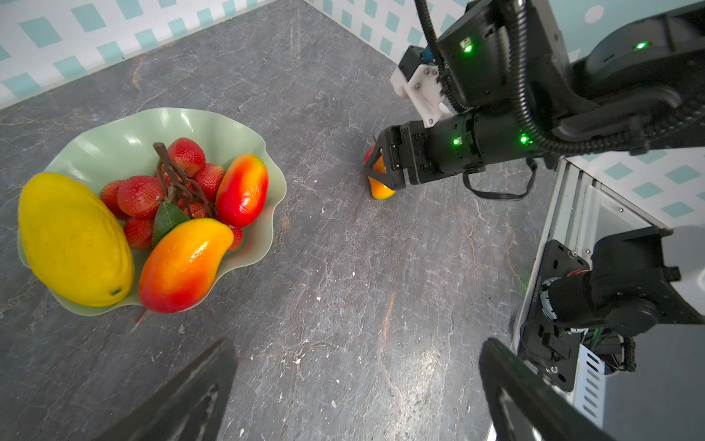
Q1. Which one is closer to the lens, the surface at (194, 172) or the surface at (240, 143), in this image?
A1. Going with the surface at (194, 172).

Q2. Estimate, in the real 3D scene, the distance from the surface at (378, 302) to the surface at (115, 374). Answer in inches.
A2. roughly 10.7 inches

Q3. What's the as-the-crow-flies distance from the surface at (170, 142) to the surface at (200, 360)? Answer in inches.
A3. Approximately 12.5 inches.

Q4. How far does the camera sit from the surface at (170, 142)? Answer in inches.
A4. Around 12.1 inches.

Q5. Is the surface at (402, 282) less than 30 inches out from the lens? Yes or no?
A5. yes

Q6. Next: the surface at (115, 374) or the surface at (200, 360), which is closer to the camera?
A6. The surface at (200, 360) is closest.

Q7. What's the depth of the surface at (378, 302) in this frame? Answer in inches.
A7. 12.4 inches.

